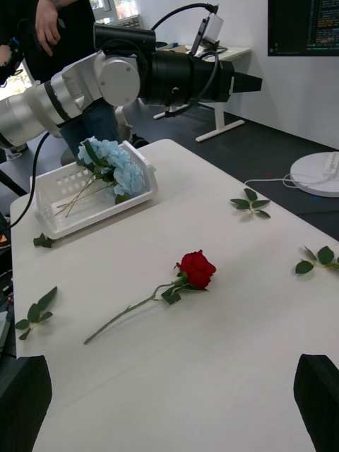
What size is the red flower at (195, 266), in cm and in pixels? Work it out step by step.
Real span ≈ 7.7 cm
Opposite edges: (186, 255), (208, 283)
Apparent span = √((208 - 186)² + (283 - 255)²) = 36 px
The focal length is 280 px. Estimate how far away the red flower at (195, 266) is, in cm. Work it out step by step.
Distance from the camera = focal length × real span / apparent span = 280 × 7.7 / 36 = 59.9 cm
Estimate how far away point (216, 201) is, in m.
0.83
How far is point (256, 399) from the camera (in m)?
0.43
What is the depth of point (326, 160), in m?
2.06
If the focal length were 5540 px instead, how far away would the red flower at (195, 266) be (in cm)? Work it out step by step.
Distance from the camera = focal length × real span / apparent span = 5540 × 7.7 / 36 = 1184.9 cm
